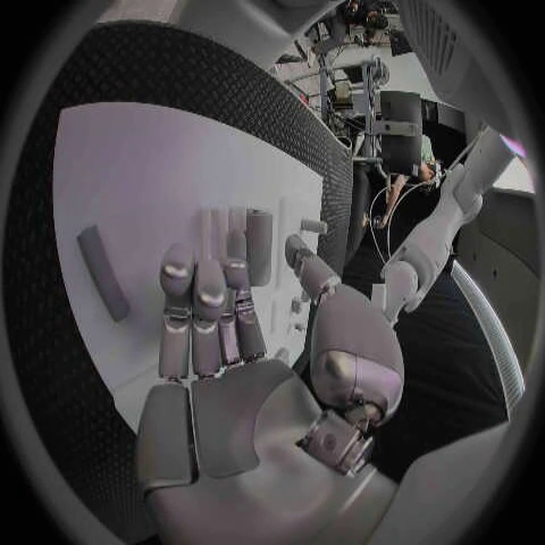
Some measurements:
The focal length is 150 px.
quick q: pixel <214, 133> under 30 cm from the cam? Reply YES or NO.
YES
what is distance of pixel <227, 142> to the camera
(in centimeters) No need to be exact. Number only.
12
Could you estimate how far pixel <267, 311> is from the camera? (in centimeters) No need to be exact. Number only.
23
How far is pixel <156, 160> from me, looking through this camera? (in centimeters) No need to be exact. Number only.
8
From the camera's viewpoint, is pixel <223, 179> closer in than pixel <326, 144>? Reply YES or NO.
YES
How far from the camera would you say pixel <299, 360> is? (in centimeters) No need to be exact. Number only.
43
